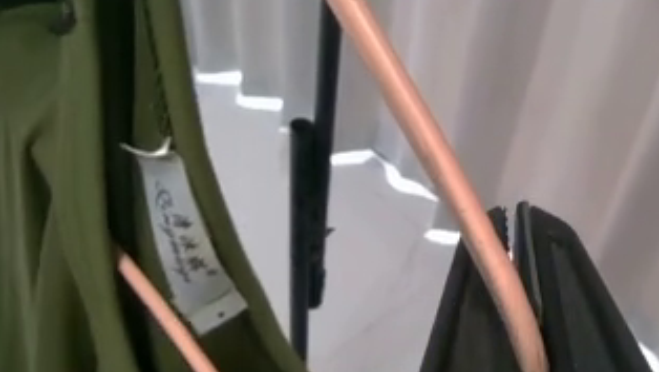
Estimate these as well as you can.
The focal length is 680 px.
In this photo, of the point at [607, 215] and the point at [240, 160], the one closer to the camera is the point at [607, 215].
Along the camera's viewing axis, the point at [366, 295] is 1.53 m out.
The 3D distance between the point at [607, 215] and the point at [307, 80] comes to 0.87 m.
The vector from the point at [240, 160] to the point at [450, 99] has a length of 0.61 m.
